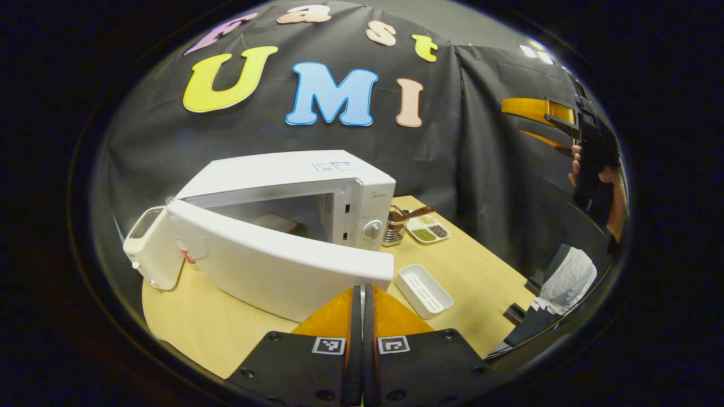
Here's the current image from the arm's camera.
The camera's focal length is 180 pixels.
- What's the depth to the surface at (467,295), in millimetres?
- Approximately 383 millimetres.
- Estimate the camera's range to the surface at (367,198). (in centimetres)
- Approximately 35.3 centimetres.
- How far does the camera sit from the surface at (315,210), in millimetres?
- Approximately 528 millimetres.
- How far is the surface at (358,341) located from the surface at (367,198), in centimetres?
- Approximately 30.3 centimetres.
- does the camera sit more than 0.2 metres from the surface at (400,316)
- No.
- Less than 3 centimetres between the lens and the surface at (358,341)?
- No.
